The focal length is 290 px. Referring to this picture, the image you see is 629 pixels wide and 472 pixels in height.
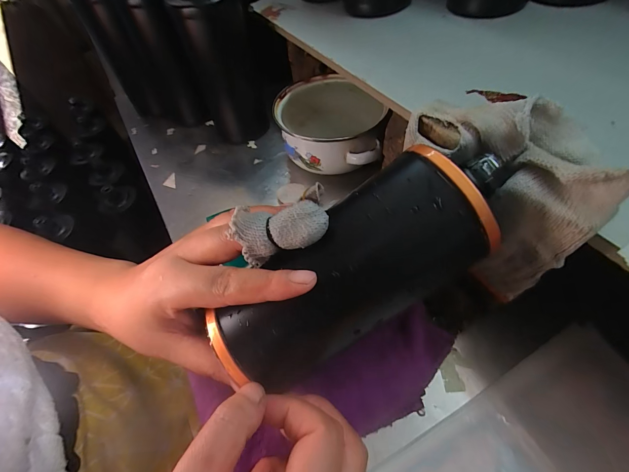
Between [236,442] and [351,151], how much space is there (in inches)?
11.09

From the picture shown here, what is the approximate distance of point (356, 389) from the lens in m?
0.205

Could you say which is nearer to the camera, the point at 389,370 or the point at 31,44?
the point at 389,370

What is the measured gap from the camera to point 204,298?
15.9 cm

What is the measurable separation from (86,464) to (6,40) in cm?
180.2

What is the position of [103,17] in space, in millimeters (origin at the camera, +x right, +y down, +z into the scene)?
(-273, -281, 380)

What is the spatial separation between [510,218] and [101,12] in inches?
20.22

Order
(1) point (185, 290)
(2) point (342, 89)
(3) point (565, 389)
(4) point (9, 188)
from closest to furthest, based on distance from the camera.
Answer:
(1) point (185, 290), (3) point (565, 389), (2) point (342, 89), (4) point (9, 188)

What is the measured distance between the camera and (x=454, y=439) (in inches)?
8.51

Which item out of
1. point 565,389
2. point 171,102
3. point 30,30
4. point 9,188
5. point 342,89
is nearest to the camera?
point 565,389

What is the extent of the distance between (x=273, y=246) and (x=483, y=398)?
206mm

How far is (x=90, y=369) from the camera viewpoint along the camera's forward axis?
0.301 metres

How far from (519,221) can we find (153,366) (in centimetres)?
36.7

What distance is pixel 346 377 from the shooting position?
7.97 inches

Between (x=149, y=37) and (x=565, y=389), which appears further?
(x=149, y=37)

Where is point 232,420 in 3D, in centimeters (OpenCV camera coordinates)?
(-3.9, 8.7, 14.0)

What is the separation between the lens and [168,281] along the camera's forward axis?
0.168 m

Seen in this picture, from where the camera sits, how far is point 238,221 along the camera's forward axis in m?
0.163

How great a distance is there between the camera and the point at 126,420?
0.830 ft

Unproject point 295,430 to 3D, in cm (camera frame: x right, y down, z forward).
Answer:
(-1.0, 9.5, 14.4)

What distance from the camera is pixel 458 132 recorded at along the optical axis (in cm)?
18.6

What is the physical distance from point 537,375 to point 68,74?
176.6cm

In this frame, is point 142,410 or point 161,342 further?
point 142,410
